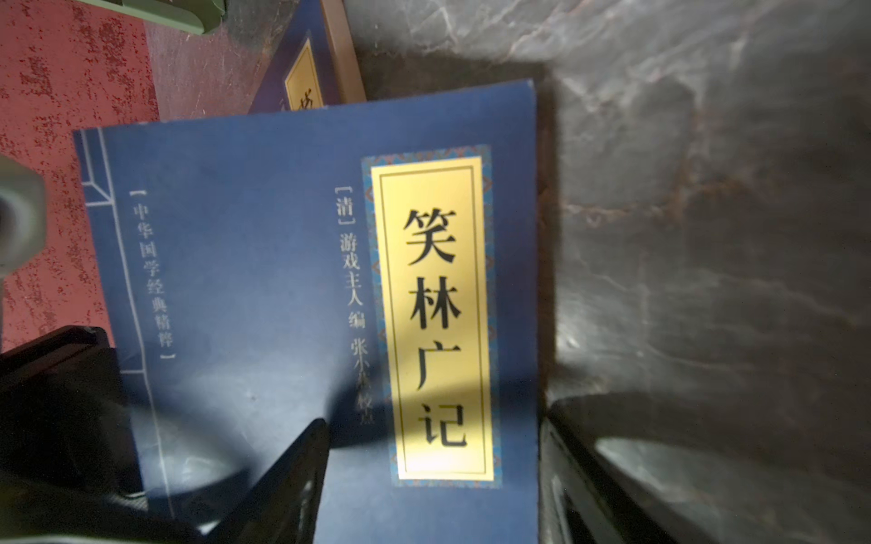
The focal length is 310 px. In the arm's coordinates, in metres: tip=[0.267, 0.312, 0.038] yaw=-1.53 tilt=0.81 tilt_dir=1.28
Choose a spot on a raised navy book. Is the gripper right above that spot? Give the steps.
Raised navy book: pixel (263, 283)
Spot straight below the gripper: (426, 439)
Gap right in the picture ≈ -0.039 m
Gap up in the picture ≈ 0.045 m
Picture right, in the arm's axes = (cos(yaw), sin(yaw)) = (cos(-1.53), sin(-1.53)) = (0.041, -0.999)
Picture up, in the arm's axes = (-sin(yaw), cos(yaw)) = (0.999, 0.041)
Move = gap right * picture right + gap up * picture up = -0.039 * (0.041, -0.999) + 0.045 * (0.999, 0.041) = (0.043, 0.041) m
New position = tip + move = (0.267, 0.312) + (0.043, 0.041) = (0.310, 0.353) m
Distance to move = sqrt(0.043^2 + 0.041^2) = 0.059 m
Lined up (within 0.02 m)? 0.059 >= 0.02, so no
